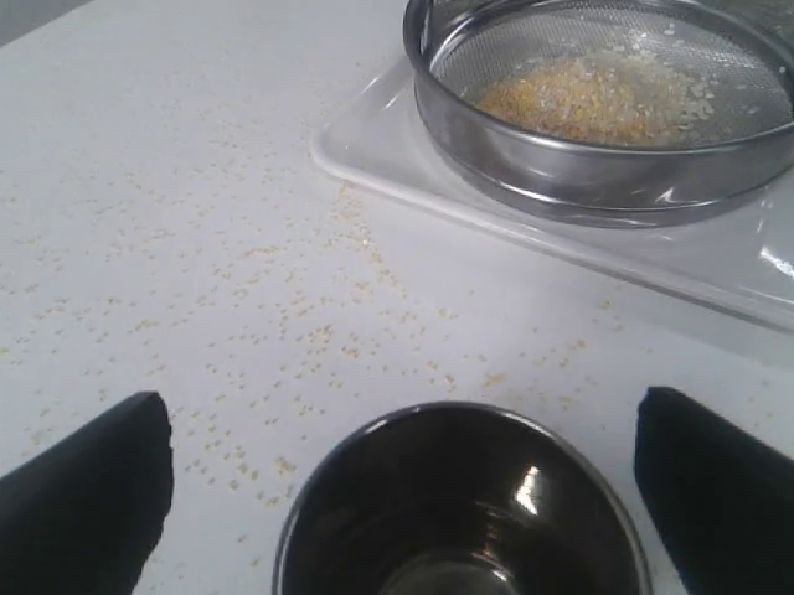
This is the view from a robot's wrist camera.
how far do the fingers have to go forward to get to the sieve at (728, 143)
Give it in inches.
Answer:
5.2 inches
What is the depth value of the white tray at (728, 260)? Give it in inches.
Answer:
9.9 inches
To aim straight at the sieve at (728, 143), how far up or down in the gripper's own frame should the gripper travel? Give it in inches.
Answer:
Up by 1.4 inches
